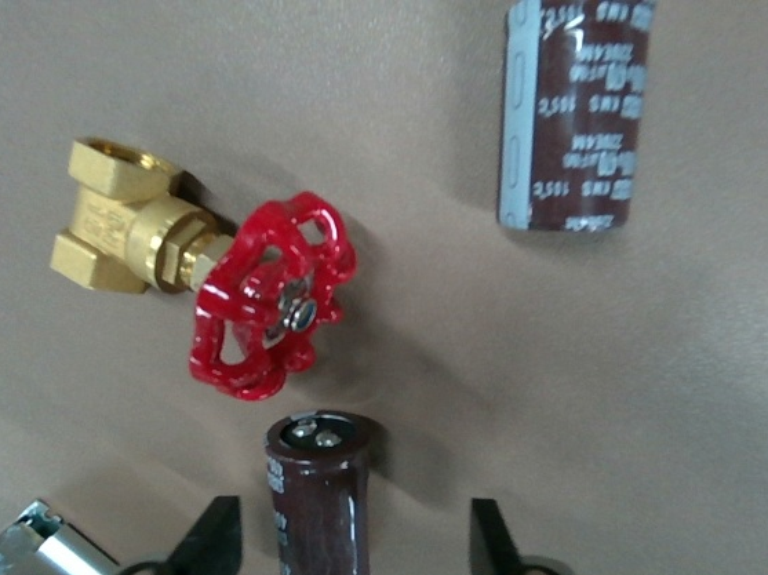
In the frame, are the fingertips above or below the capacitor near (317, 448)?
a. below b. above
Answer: a.
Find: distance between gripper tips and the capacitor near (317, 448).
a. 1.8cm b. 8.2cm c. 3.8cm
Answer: c.
